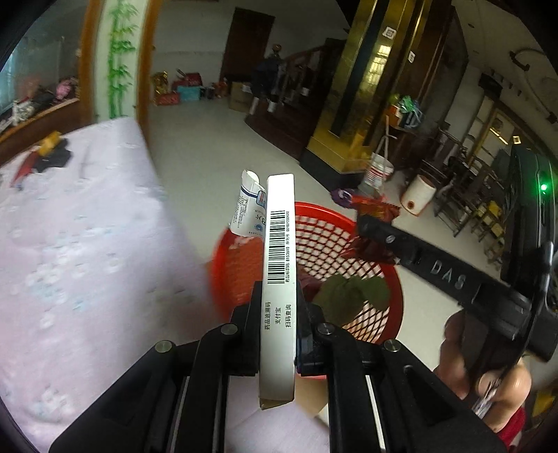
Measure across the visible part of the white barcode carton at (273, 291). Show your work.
Real span ~ 1.5 cm
Endpoints: (261, 291), (297, 292)
Span in pixels = sqrt((297 - 261)**2 + (292 - 291)**2) = 36 px
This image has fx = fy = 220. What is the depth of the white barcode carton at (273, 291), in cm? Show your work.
Depth = focal length * real span / span in pixels = 220 * 1.5 / 36 = 9.2 cm
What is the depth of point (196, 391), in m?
0.04
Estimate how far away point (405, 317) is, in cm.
111.1
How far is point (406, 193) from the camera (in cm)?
209.4
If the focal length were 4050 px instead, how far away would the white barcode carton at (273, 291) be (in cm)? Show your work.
Depth = focal length * real span / span in pixels = 4050 * 1.5 / 36 = 168.8 cm
